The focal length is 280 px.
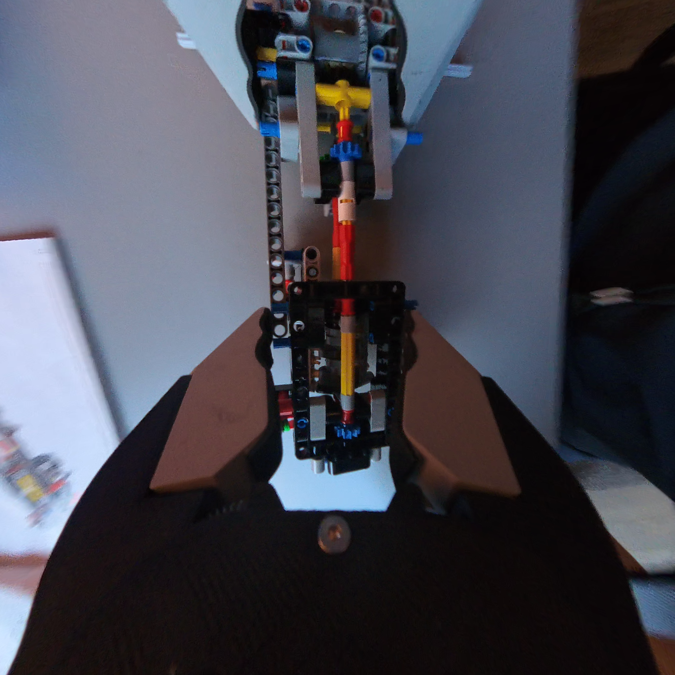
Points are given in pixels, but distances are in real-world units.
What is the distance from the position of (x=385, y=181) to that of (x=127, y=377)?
0.21 m

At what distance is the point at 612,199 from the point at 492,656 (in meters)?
0.24

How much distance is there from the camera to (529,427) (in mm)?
74

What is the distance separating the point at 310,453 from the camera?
5.80 inches

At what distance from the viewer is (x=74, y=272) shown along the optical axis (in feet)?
0.59

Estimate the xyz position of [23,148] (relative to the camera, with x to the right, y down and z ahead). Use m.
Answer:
(-0.178, -0.107, 0.160)

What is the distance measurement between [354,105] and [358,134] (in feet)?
0.05

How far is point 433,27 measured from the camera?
91 mm

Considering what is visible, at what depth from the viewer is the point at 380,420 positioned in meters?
0.15

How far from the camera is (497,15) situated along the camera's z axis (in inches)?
5.62

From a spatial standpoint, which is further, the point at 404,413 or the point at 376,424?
the point at 376,424

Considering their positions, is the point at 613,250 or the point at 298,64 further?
the point at 613,250

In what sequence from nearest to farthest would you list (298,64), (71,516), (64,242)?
(71,516), (298,64), (64,242)

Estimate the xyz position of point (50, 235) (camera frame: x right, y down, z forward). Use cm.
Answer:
(-17.5, -6.2, 17.3)

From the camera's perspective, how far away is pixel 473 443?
7.0 cm

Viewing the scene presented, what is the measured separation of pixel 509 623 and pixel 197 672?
4.3 cm

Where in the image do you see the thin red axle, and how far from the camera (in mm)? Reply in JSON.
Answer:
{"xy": [345, 252], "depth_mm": 131}

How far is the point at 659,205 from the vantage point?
15.8cm
